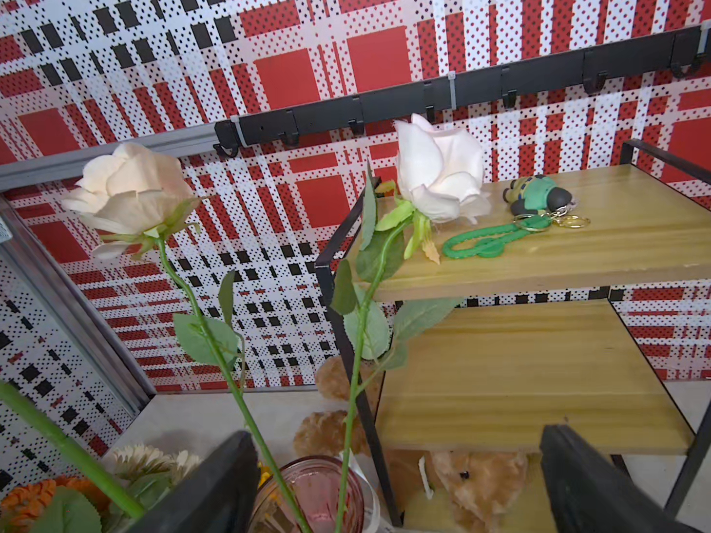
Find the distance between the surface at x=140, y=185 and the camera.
0.255 m
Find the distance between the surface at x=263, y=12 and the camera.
0.382 m
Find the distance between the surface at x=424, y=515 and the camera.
0.410 m
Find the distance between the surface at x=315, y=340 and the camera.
0.653 m
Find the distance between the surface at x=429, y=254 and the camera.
0.250 m
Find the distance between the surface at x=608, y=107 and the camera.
0.347 m
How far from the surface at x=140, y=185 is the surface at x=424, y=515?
0.454 m
